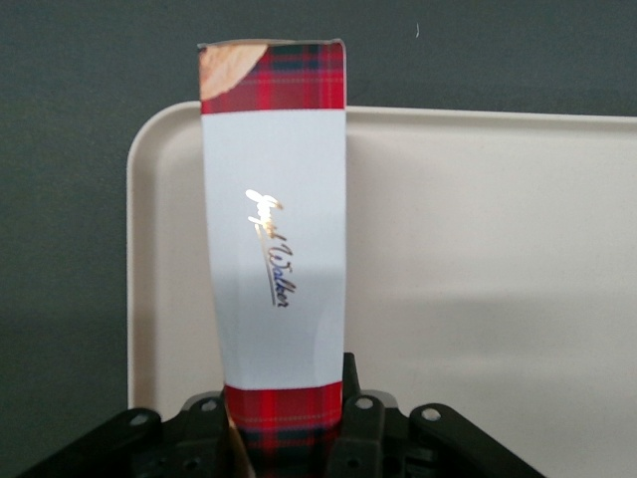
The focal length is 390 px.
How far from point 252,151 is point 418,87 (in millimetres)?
145

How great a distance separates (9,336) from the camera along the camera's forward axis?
0.20 meters

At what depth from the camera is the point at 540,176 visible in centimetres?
21.7

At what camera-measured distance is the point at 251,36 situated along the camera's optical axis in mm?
203

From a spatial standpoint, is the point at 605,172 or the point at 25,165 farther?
the point at 605,172

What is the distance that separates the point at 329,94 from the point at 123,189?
0.15 meters

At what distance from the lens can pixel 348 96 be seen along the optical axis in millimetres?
208

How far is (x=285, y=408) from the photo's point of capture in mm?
107

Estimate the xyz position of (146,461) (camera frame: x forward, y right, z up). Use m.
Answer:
(0.103, -0.047, -0.058)

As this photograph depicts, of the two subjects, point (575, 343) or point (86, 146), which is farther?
point (575, 343)

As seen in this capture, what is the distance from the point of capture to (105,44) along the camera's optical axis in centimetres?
19.7

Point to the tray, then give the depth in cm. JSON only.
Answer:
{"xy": [478, 280], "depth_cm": 21.6}

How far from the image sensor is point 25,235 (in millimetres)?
197

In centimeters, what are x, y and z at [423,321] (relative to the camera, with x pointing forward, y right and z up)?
(21.4, 5.7, -4.3)

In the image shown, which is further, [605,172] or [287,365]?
[605,172]

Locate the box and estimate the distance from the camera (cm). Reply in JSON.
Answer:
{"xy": [276, 250], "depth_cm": 10.4}

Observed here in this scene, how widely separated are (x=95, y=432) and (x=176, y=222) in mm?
117

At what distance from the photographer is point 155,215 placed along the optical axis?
7.88 inches

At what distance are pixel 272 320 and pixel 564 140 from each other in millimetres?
204
